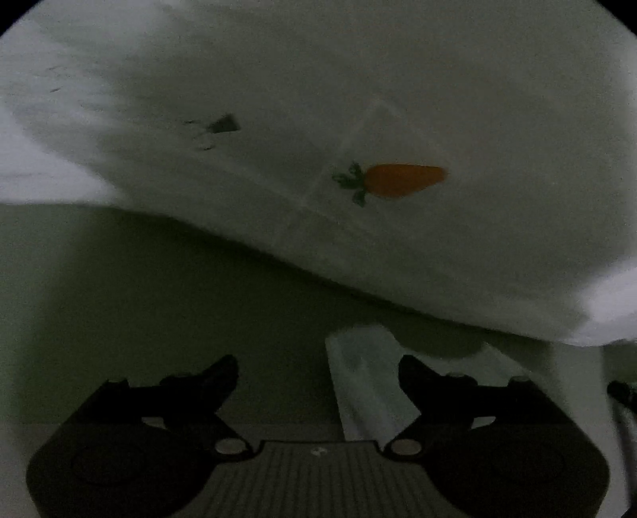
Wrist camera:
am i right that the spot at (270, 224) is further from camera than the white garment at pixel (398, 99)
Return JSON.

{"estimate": true}

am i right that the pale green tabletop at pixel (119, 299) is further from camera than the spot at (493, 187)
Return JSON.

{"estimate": true}

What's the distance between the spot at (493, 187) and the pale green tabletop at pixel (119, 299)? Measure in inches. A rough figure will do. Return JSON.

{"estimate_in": 12}

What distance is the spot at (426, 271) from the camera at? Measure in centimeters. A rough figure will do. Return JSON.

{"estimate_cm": 25}

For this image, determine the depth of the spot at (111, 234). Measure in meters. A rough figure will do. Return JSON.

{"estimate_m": 0.26}

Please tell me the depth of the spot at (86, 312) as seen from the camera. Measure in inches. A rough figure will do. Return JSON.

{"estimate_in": 8}

